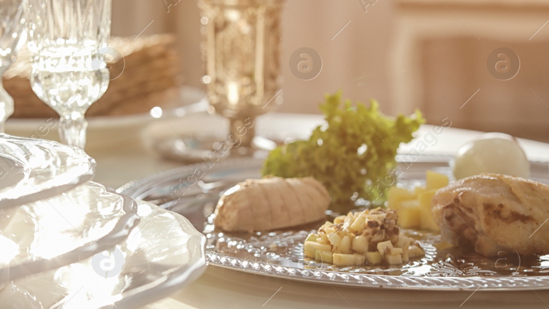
Q: the depth at the point at column 532, row 289? No need to be exact.
A: 642 mm
Q: camera to the green lettuce leaf seen at column 348, row 151 distance pls
No need to be exact.
A: 877 mm
Q: Compute the depth of the hard boiled egg seen at column 491, row 157 in camera coordinates. No need to be exact.
A: 853 mm
Q: Check the photo: how much farther is the point at column 95, row 27 than the point at column 245, row 302? No need to be exact.
A: 128 mm
Q: Give me the depth of the point at column 386, row 129. No need to be exact.
A: 897 mm
Q: Please estimate how far the green lettuce leaf seen at column 348, row 151 lies from the point at column 386, row 129. No need to be exact.
A: 40 mm
